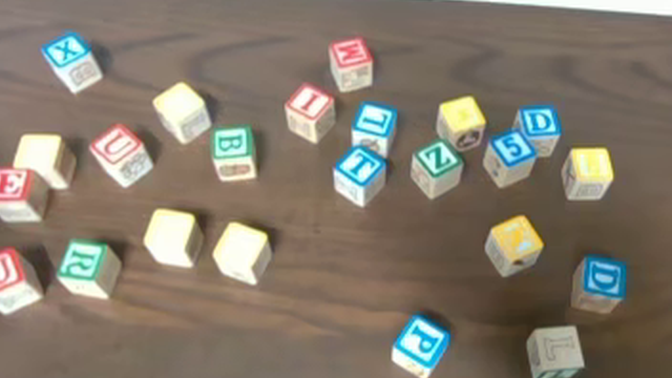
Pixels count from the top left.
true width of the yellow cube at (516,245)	4.0 cm
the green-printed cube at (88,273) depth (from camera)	43.2 cm
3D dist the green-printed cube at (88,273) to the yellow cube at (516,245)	30.6 cm
